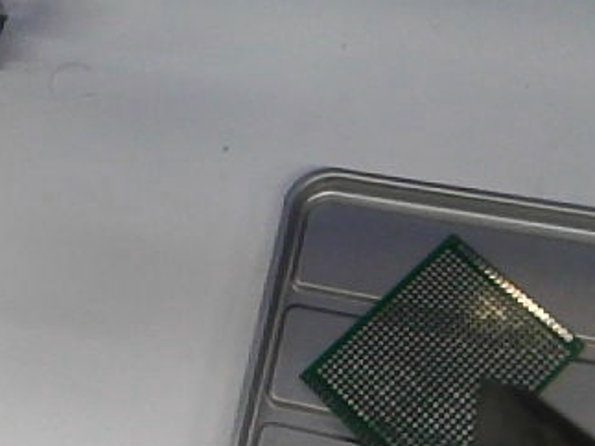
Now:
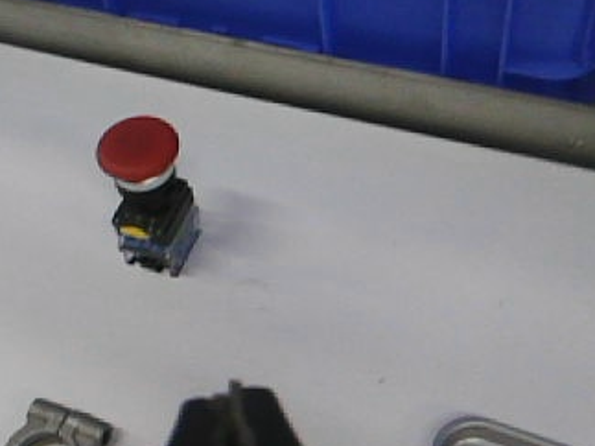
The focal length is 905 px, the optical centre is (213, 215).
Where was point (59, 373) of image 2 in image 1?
out of view
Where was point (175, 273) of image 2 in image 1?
out of view
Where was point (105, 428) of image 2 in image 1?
out of view
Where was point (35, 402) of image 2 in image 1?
out of view
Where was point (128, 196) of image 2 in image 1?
out of view
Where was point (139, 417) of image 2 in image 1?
out of view
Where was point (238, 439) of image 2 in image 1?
on the gripper
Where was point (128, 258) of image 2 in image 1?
out of view
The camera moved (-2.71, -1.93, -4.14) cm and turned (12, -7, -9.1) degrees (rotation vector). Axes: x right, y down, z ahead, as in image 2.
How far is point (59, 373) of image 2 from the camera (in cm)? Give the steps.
Same point in image 1: out of view, so can't triangulate
Depth by eye: about 42.7 cm
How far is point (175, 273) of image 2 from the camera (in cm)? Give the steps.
Same point in image 1: out of view, so can't triangulate
Depth by eye: about 45.4 cm
